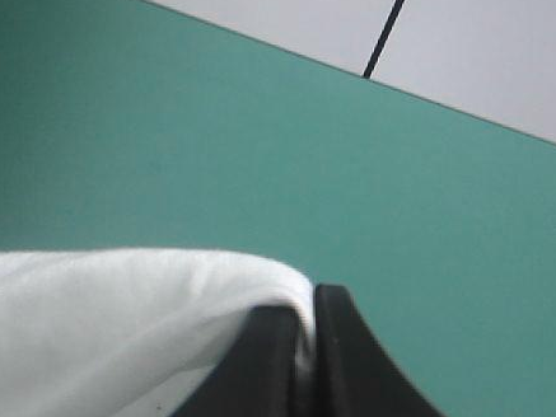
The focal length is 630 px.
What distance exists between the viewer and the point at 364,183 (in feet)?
1.594

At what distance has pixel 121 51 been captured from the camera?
473 millimetres

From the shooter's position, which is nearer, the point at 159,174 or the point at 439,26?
the point at 159,174

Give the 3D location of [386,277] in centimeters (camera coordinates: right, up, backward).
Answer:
(7.8, -5.0, -45.3)

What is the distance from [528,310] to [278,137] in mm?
231

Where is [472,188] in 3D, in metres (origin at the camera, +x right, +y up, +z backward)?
(0.162, 0.016, -0.518)

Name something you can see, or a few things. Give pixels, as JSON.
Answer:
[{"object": "T-shirt", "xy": [59, 334]}]

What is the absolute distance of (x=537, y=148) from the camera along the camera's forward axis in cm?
56.3

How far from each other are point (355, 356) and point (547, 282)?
0.452 m

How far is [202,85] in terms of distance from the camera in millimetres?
482

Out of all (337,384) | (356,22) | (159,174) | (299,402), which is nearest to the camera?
(337,384)

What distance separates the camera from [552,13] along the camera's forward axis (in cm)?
186.5

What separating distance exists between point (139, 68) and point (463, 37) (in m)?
1.414

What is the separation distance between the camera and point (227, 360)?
0.092 m

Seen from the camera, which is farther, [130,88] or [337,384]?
[130,88]

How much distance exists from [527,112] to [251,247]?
1.406m

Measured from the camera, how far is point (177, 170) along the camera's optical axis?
0.441m

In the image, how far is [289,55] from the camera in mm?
524
